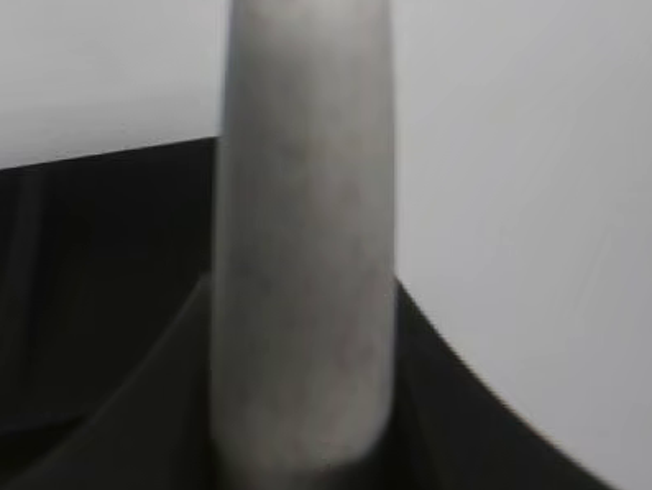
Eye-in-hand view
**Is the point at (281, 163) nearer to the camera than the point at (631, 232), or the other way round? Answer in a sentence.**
Of the point at (631, 232) and the point at (281, 163), the one in front from the camera's view is the point at (281, 163).

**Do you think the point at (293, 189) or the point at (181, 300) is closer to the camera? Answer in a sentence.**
From the camera's viewpoint, the closer of the point at (293, 189) and the point at (181, 300) is the point at (293, 189).

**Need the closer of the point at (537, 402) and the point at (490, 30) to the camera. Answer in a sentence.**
Of the point at (537, 402) and the point at (490, 30), the lower depth value goes to the point at (490, 30).

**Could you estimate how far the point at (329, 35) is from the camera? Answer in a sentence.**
The z-distance from the camera to the point at (329, 35) is 7.4 centimetres.

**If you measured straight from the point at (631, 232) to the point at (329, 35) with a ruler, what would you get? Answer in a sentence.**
The point at (329, 35) lies at a distance from the point at (631, 232) of about 31.6 centimetres.

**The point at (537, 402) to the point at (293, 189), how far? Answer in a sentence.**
The point at (293, 189) lies at a distance from the point at (537, 402) of about 32.4 centimetres.

